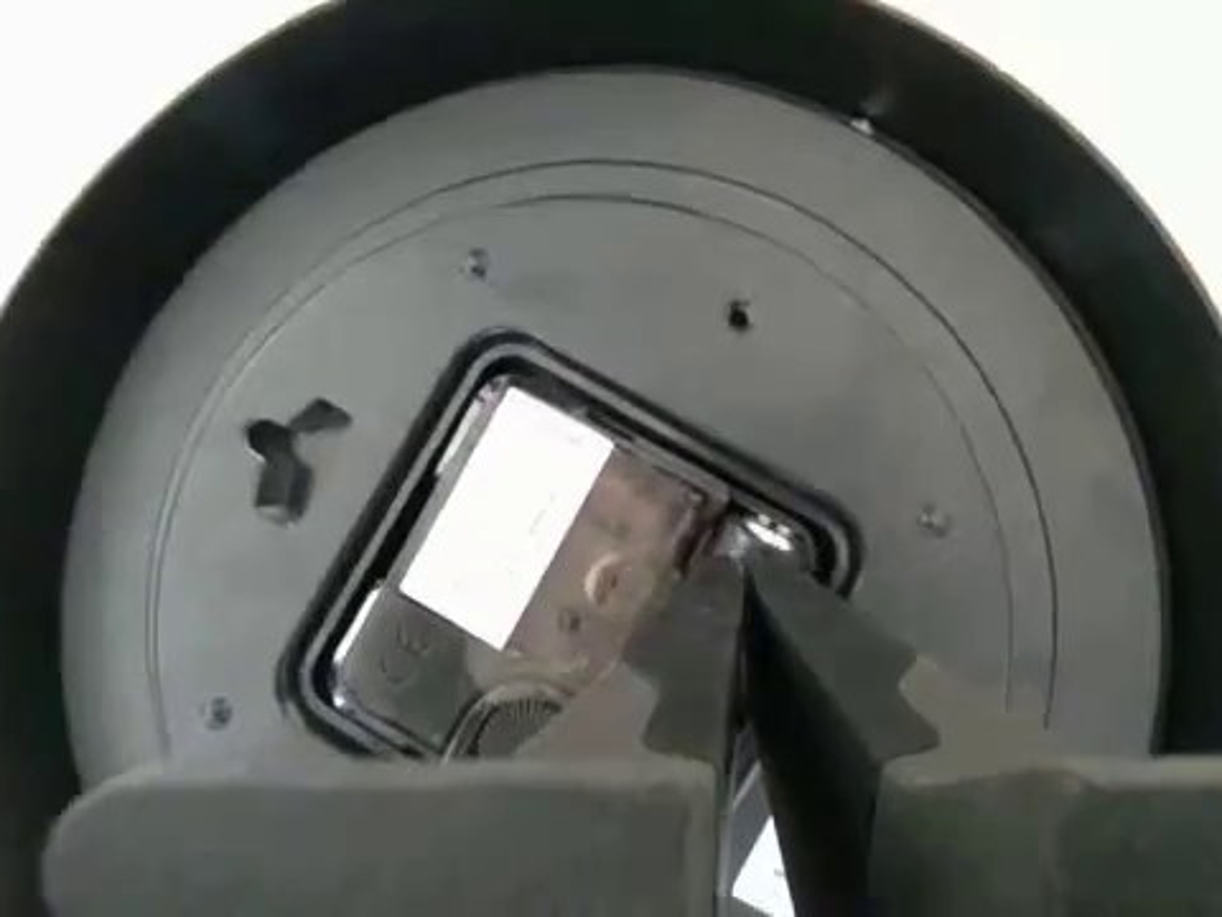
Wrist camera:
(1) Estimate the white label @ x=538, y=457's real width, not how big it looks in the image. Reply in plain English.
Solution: From the image, the width of the white label @ x=538, y=457 is estimated at 1.9 centimetres.
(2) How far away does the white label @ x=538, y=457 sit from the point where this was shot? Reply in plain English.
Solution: Along the camera's viewing axis, the white label @ x=538, y=457 is 12.6 centimetres out.
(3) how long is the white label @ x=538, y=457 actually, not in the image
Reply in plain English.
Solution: End to end, the white label @ x=538, y=457 spans about 3.5 centimetres.
